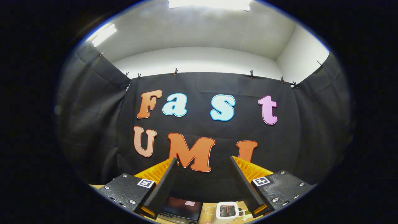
- From this vantage point, how far off is the point at 248,61?
- 158.1 centimeters
- From this vantage point, how far off is the point at 169,61?
- 157.6 centimeters
- From this vantage point, how far off is the point at 133,130?
- 80.9 centimeters
- From this vantage point, how far off is the plain white wall at 202,59?
- 157.4 centimeters
- From this vantage point, how far off is the point at 257,94?
- 70.0 centimeters
- From this vantage point, how far off is the point at 164,158?
- 65.2 centimeters
- Measure the straight-line distance from the plain white wall at 202,59 to the point at 169,61.
- 61.3 centimeters
- More than 100 centimeters between the camera and the point at 143,142? True or false?
- False
